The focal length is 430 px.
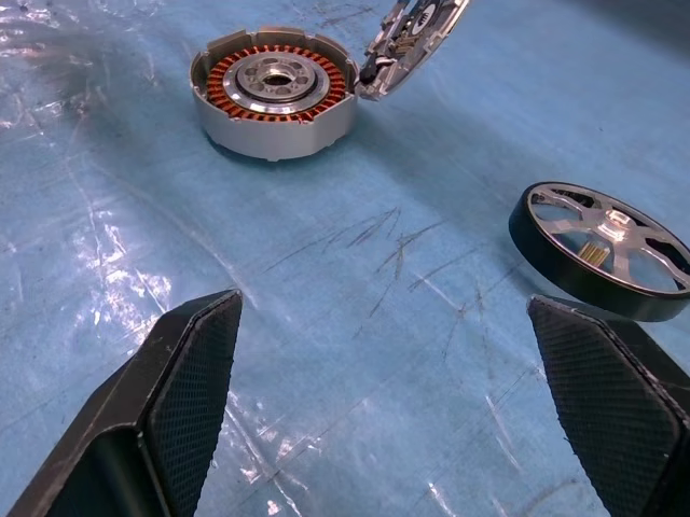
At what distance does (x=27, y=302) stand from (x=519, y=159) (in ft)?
0.860

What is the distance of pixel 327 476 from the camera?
0.147 meters

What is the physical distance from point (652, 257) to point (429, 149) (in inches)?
4.92

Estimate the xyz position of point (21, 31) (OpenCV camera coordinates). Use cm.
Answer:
(-22.0, -15.9, 29.2)

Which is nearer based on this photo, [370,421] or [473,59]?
[370,421]

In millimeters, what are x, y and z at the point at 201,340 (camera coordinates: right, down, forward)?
(-25, 15, 78)

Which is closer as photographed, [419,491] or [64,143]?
[419,491]

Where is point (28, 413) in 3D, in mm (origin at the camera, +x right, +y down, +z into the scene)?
(-113, 55, 153)

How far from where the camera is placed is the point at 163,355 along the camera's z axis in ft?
0.230

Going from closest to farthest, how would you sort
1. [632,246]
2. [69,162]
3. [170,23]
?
1. [632,246]
2. [69,162]
3. [170,23]

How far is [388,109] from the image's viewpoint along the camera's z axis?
0.881 ft

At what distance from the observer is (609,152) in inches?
10.44

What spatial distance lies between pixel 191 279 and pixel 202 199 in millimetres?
48

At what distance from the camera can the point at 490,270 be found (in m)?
0.202

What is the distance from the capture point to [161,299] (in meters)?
0.182

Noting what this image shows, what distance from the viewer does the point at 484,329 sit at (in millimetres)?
184

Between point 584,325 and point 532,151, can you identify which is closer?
point 584,325

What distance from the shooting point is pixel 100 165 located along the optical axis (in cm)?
22.6

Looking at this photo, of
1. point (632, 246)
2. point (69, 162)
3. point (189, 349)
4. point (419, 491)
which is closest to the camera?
point (189, 349)

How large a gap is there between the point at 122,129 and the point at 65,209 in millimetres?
62

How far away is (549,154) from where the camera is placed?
0.258m

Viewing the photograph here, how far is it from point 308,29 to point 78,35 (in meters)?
0.164

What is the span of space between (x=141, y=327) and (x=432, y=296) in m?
0.125
